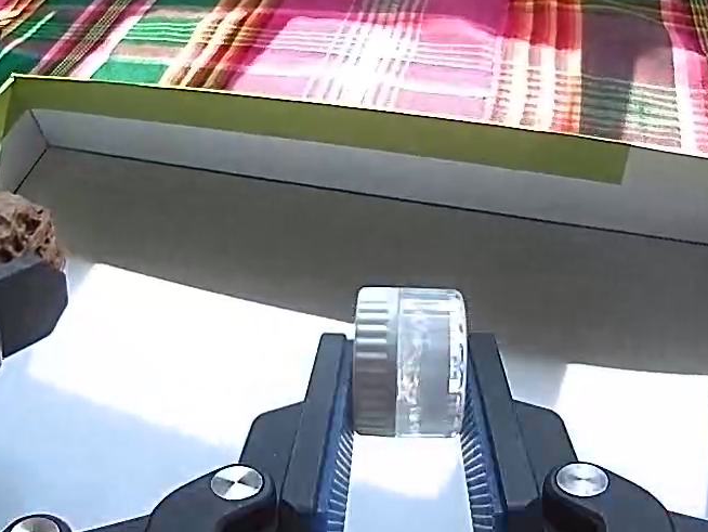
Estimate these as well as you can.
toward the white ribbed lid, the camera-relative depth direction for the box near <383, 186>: closer
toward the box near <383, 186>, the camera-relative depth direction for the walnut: farther
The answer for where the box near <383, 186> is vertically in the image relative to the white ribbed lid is up.
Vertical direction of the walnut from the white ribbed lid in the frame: up
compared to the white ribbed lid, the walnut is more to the left in this shot.
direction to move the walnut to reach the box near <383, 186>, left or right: right
